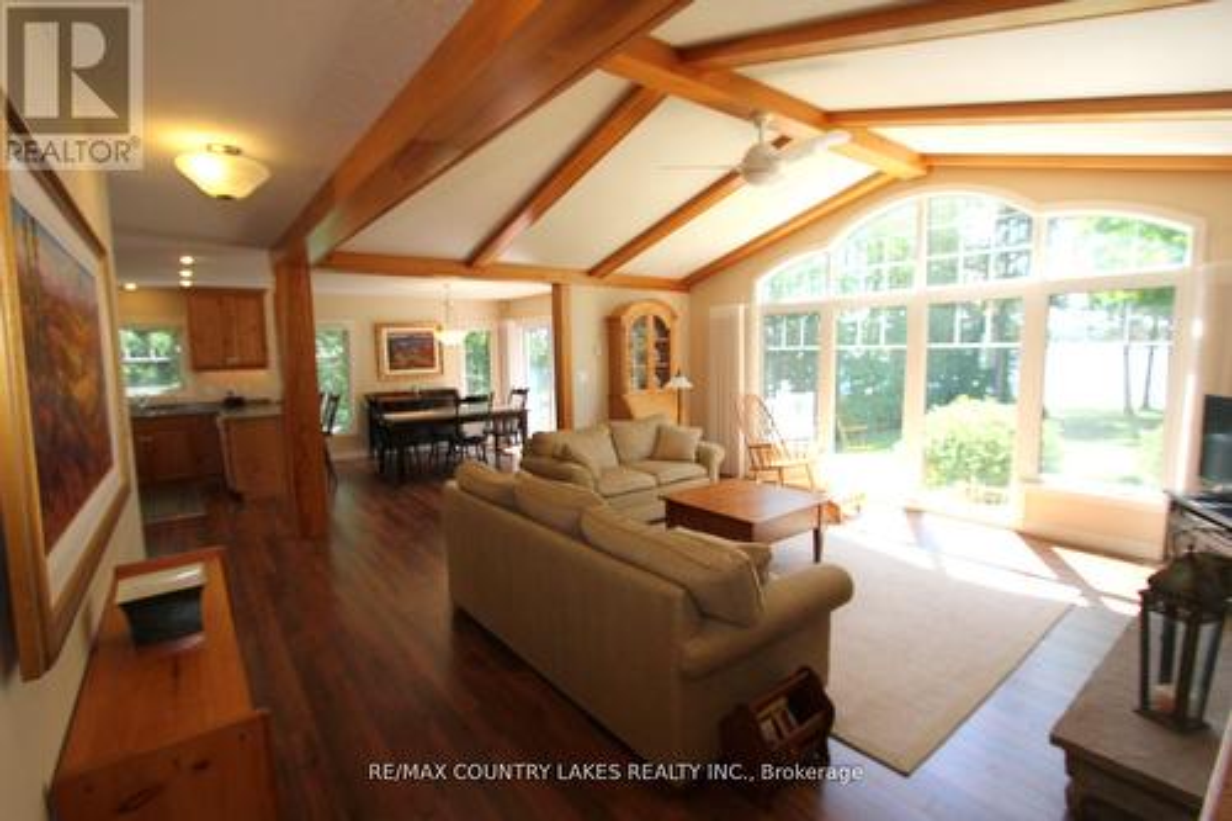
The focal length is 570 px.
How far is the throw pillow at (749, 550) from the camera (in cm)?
213.1
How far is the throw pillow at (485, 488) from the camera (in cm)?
298.5
